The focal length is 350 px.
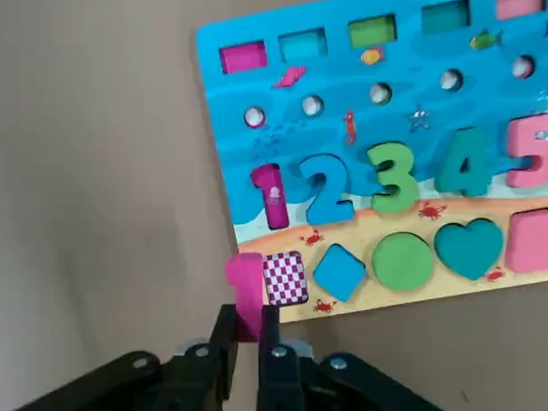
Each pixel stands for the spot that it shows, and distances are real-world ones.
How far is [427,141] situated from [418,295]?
91mm

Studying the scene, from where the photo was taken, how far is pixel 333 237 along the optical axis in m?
0.207

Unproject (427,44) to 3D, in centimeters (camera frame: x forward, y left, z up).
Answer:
(18.8, -8.2, 8.6)

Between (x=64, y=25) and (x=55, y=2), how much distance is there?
13 millimetres

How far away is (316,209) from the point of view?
0.653 ft

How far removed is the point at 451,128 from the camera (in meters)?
0.195

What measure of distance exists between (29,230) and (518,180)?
29.1 cm

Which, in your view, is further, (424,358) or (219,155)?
(424,358)

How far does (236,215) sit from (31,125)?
0.133m

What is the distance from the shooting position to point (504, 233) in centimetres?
20.5

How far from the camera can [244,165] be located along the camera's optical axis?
0.659 ft

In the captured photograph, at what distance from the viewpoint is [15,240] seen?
22.0cm

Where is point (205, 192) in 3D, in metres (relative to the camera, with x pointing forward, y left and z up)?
(0.211, 0.041, 0.008)

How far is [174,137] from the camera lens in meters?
0.206

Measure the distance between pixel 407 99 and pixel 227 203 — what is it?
11.7 centimetres

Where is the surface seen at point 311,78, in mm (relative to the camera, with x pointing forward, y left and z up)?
(192, -20, 69)

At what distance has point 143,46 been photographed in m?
0.197

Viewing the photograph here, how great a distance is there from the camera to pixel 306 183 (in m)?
0.201

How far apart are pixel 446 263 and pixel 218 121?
15.3cm

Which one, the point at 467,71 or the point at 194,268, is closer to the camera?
the point at 467,71
